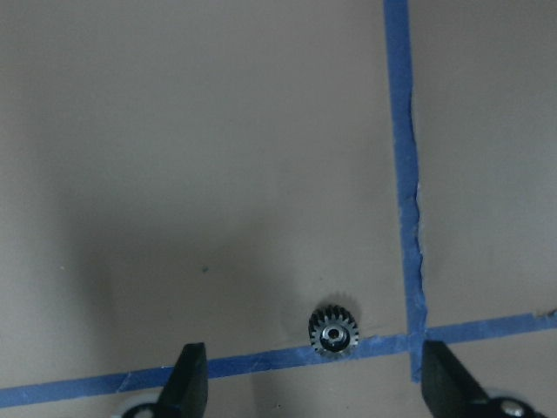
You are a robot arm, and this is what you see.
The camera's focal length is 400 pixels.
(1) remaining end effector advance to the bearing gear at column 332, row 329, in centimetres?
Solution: 2.1 centimetres
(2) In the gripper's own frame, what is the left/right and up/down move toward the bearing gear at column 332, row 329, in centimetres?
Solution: right: 1.1 centimetres; up: 0.2 centimetres
